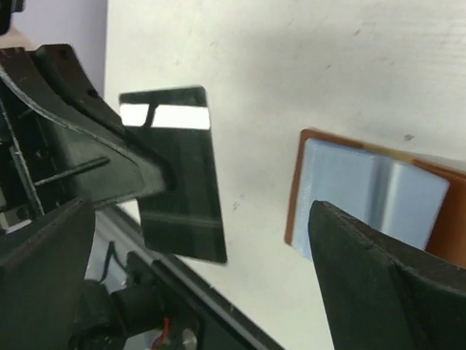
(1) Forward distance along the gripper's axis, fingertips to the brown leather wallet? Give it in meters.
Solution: 0.040 m.
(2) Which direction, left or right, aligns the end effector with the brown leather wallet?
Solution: Right.
